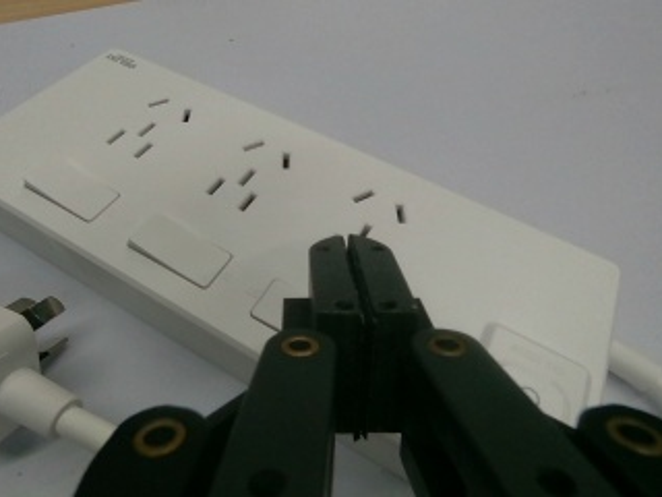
How far does the camera sit from the surface at (x=218, y=193)? (in millimeters) Tell me briefly.
Somewhere near 146 mm.
How far off is the surface at (x=183, y=266) from whoever took this picture? (in millimeters) Tell me briefly.
About 127 mm.
Locate the white power strip with one point.
(x=203, y=177)
